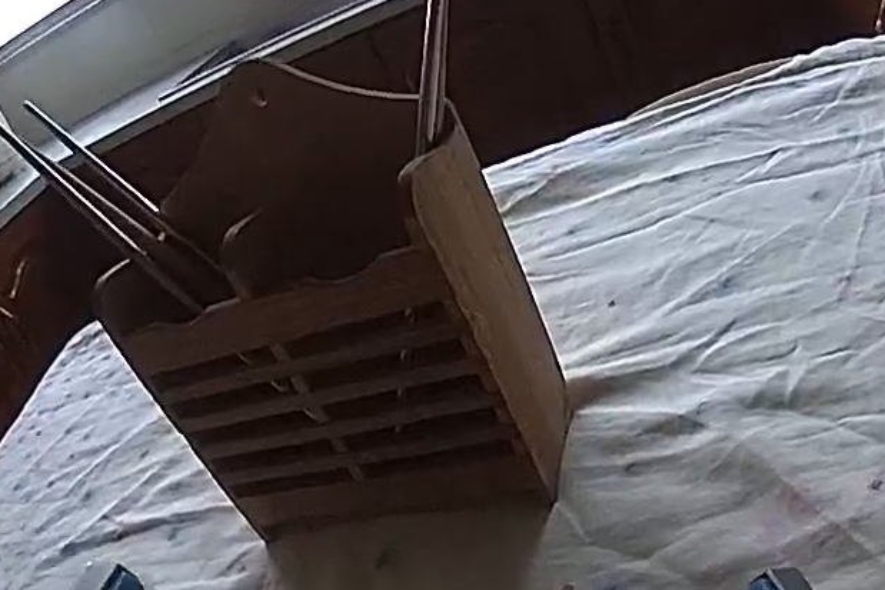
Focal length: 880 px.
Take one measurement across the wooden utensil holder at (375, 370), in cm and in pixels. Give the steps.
True size ≈ 18.4 cm
Edges: (225, 92), (402, 510)
Apparent size = sqrt((402 - 225)^2 + (510 - 92)^2) = 454 px
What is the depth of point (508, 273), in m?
0.333
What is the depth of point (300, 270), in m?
0.325
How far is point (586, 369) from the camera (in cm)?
38.8
